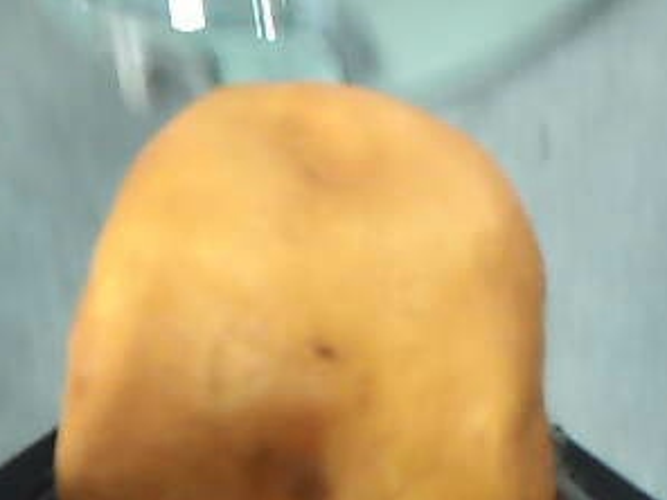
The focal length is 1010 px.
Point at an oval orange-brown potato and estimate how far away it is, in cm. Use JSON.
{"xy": [307, 476], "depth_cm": 8.6}
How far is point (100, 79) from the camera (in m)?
0.402
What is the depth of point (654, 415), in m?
0.338
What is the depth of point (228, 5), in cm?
26.1
